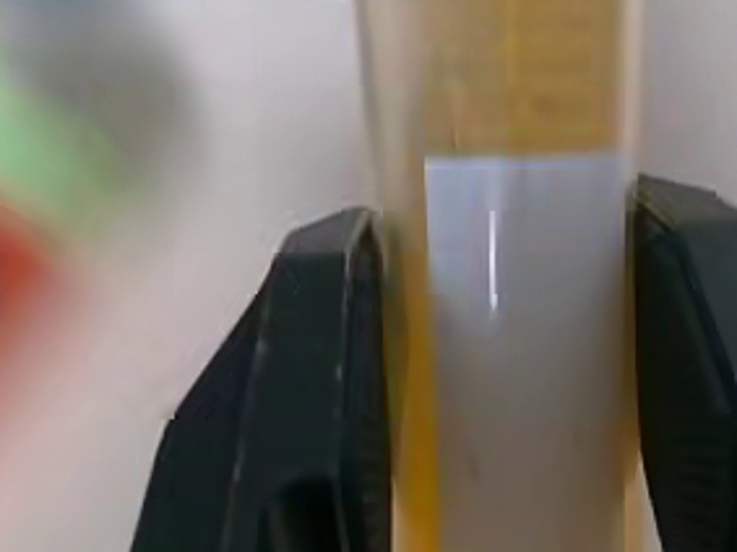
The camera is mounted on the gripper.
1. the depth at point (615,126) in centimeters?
8.7 cm.
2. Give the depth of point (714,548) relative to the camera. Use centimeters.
7.0 cm.
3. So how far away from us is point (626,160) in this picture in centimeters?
8.9 cm.
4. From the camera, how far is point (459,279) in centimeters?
8.7 cm.
